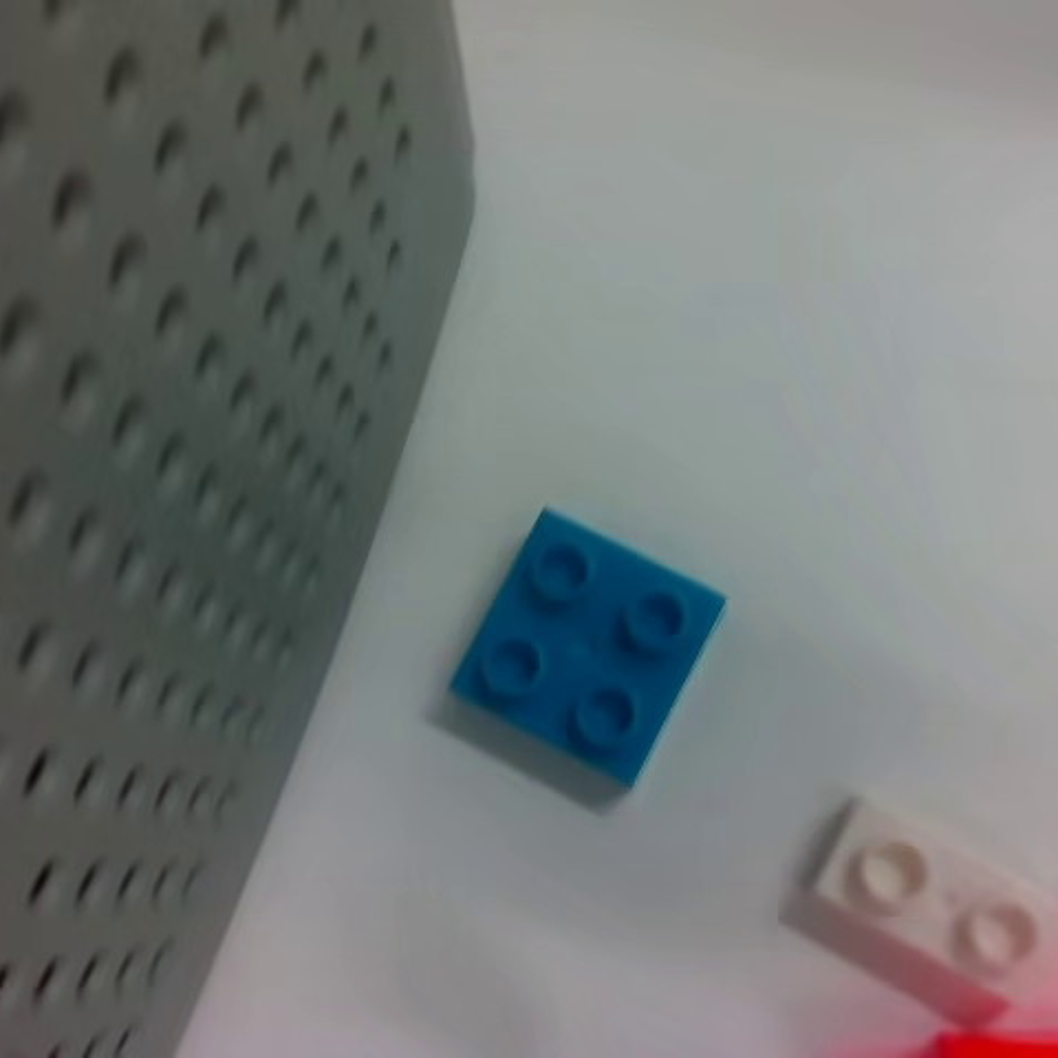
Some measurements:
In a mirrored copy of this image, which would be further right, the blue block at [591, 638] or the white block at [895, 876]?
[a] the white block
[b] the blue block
[b]
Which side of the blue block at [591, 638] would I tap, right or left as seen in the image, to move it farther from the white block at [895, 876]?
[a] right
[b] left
[a]
